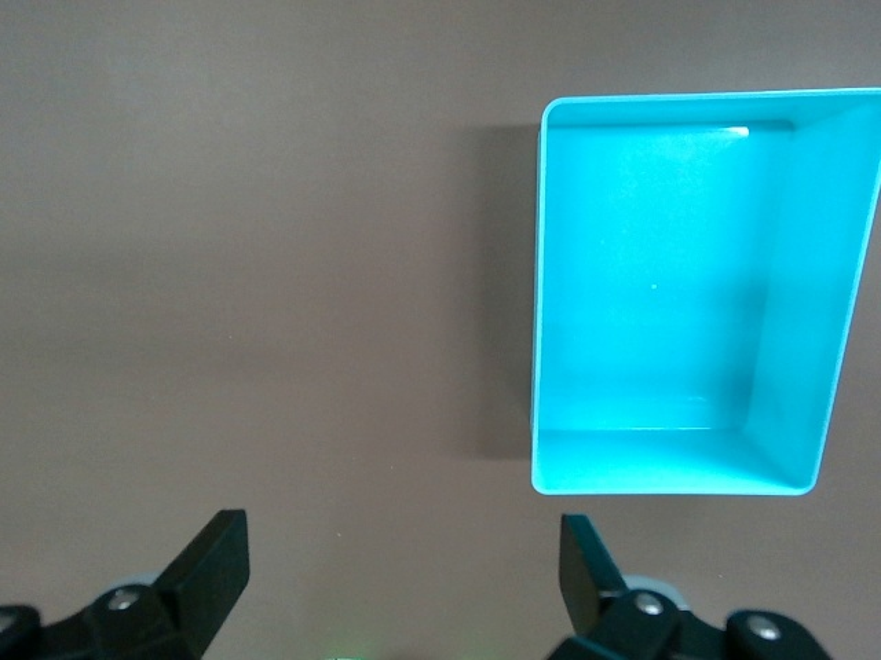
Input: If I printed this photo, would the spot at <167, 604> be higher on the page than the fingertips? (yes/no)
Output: No.
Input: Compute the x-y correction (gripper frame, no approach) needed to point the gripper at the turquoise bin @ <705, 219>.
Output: Go 25.2 centimeters right and 12.5 centimeters up.
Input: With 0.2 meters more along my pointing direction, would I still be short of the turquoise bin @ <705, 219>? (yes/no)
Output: Yes.
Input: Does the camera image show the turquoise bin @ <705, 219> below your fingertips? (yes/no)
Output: No.
